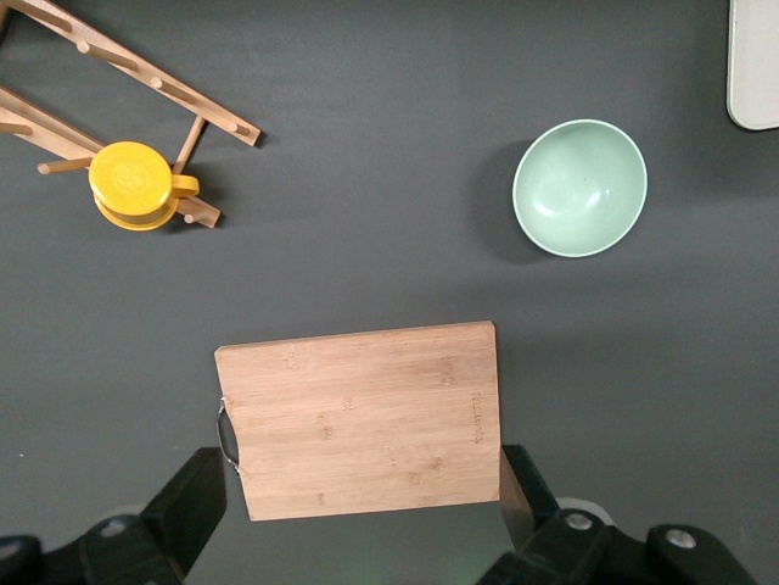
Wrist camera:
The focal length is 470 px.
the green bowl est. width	13.5cm
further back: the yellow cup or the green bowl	the green bowl
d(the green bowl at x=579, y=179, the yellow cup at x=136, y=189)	44.1cm
